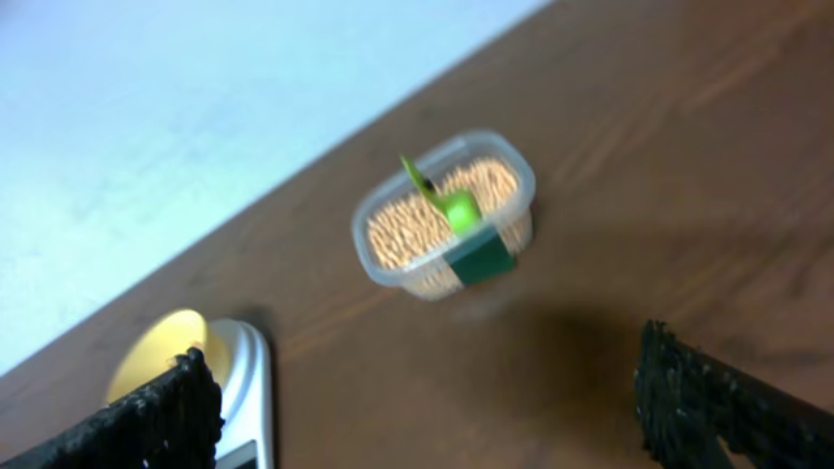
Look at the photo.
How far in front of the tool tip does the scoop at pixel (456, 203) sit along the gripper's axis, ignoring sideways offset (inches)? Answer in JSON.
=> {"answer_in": 10.6}
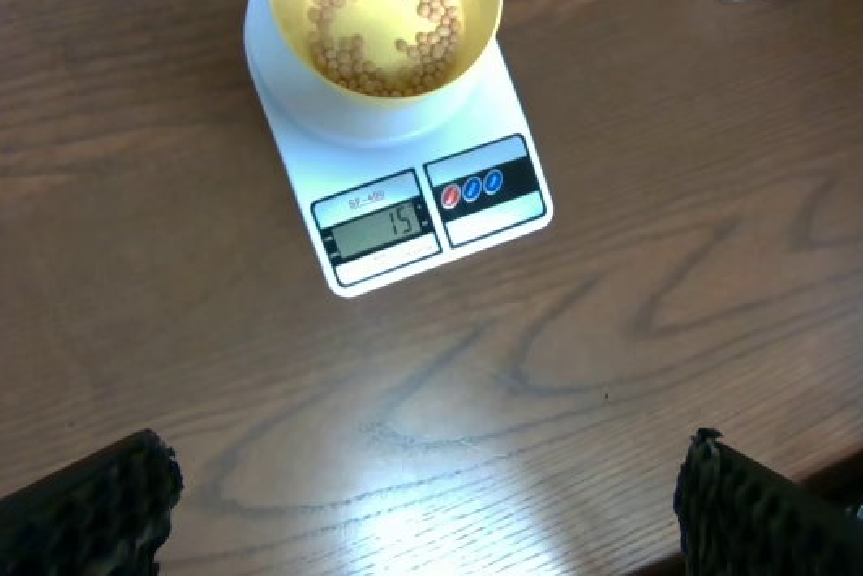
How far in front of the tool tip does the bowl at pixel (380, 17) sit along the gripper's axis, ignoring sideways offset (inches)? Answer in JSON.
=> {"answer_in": 10.7}
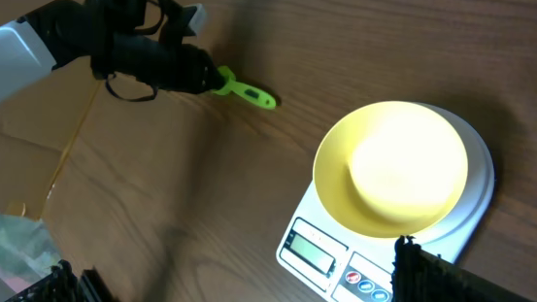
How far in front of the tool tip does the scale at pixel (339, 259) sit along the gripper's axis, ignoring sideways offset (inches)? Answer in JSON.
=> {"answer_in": 7.4}
